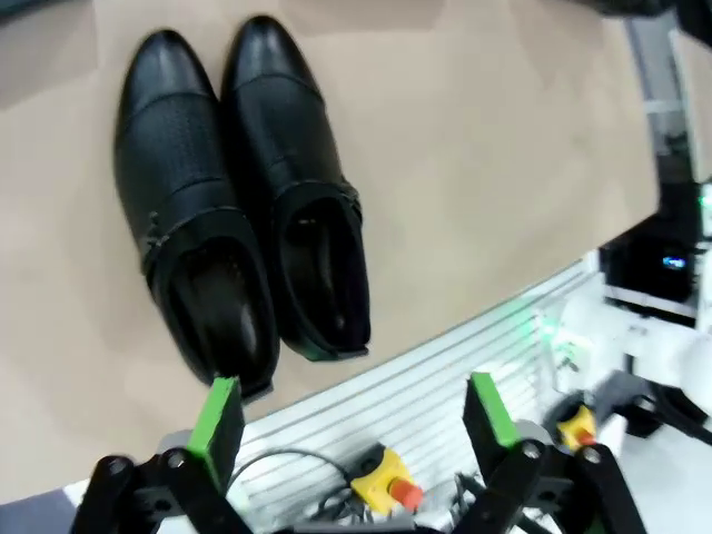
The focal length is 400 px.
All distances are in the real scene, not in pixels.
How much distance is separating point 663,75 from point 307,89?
3.221m

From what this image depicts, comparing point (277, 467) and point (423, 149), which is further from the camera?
point (277, 467)

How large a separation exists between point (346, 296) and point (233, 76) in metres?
0.184

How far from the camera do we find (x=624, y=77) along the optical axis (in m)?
0.559

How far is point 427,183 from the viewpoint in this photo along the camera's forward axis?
391 mm

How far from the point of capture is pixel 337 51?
329 millimetres

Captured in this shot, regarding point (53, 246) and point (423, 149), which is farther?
point (423, 149)

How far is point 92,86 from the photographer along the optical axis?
242 mm

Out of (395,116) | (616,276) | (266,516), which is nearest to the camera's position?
(395,116)

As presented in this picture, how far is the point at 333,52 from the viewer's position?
32.8cm

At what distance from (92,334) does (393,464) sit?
0.435 metres

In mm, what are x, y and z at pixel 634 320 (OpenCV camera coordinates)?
(508, 87, 608)

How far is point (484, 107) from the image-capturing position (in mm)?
413

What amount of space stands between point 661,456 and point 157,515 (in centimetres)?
317.4

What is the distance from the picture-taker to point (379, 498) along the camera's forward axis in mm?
513

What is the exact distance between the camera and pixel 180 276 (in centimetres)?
22.3

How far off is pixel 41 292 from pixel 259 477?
1.254ft

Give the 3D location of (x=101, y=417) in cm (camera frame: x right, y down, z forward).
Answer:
(-21.5, 12.2, 27.9)

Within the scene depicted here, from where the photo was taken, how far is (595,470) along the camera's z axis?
0.269ft

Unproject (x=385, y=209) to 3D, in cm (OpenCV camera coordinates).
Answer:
(2.8, -5.9, 37.3)

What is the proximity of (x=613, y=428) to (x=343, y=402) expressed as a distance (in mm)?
830

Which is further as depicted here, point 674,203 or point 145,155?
point 674,203

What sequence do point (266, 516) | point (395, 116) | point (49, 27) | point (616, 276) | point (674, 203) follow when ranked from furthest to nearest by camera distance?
point (616, 276) → point (674, 203) → point (266, 516) → point (395, 116) → point (49, 27)
